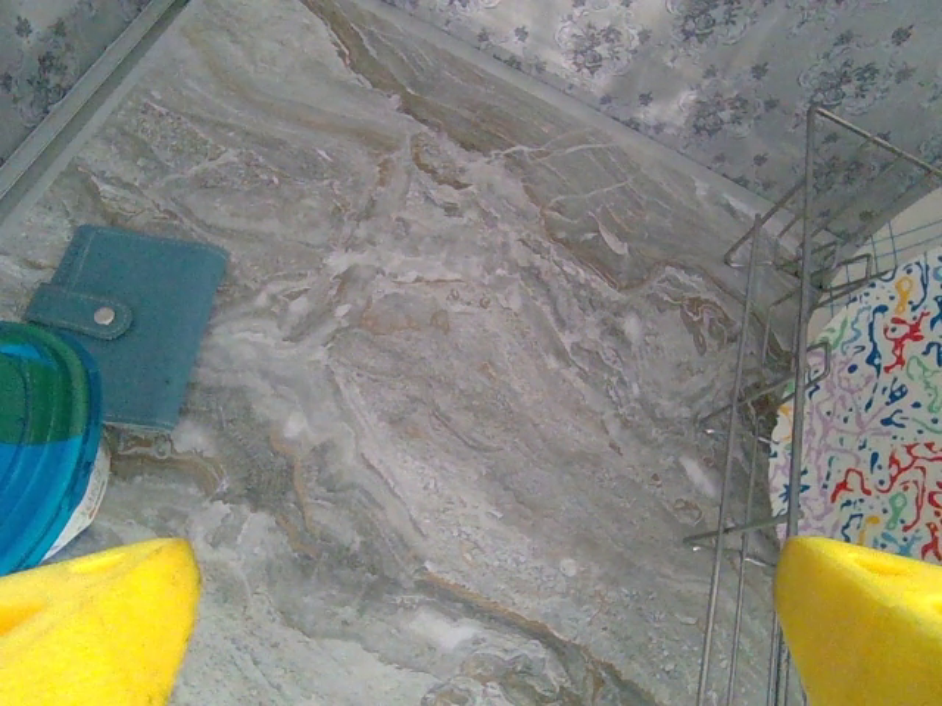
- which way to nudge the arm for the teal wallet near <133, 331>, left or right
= left
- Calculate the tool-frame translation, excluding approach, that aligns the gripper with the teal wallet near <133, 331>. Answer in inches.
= 7.1 to the left / 1.8 down
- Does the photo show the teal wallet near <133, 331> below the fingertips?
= no
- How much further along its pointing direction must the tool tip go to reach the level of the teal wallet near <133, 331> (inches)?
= 7.8
